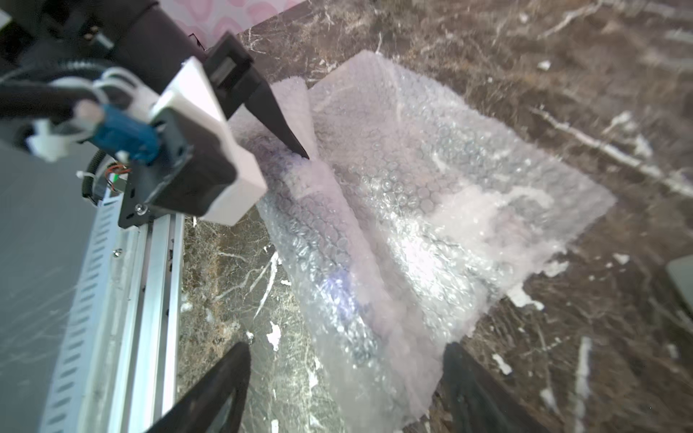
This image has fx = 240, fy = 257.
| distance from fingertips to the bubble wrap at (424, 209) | 14 centimeters |
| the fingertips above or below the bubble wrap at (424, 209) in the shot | below |
